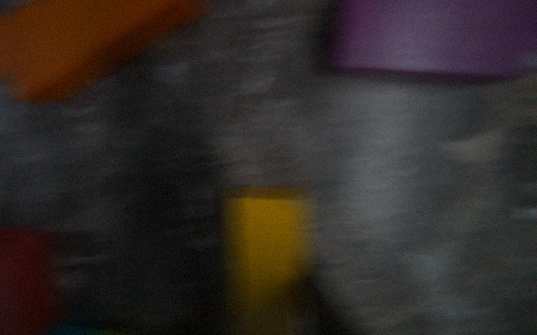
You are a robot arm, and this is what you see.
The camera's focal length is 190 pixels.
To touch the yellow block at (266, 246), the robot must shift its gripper zero centimetres right, two centimetres up and one centimetre back.
